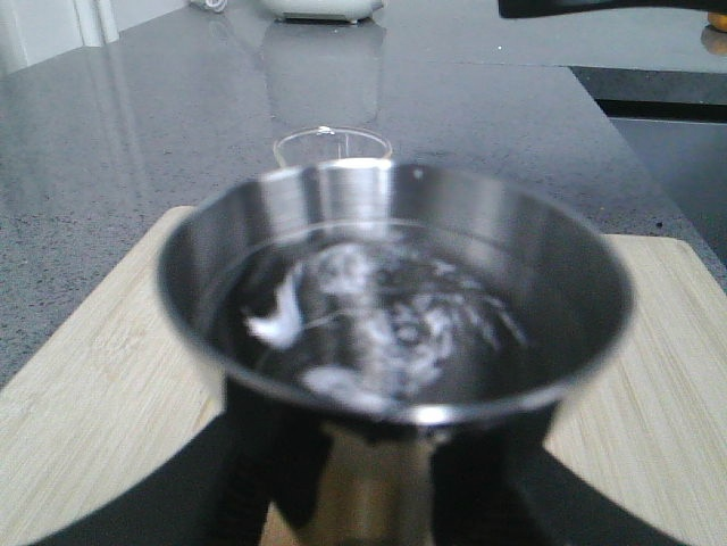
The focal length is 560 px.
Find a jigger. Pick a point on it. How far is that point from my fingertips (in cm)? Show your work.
Where the fingertips would meet: at (362, 409), depth ≈ 11.6 cm
Jigger: at (404, 474), depth ≈ 6.9 cm
Forward = object depth - fingertip depth = 6.9 - 11.6 = -4.7 cm
Right of the fingertips ≈ 0.5 cm
Down from the fingertips ≈ -0.6 cm
Distance = √(forward² + right² + down²) = √((-4.7)² + 0.5² + (-0.6)²) = 4.8 cm
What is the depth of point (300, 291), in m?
0.119
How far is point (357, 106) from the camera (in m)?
0.542
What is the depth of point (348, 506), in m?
0.078
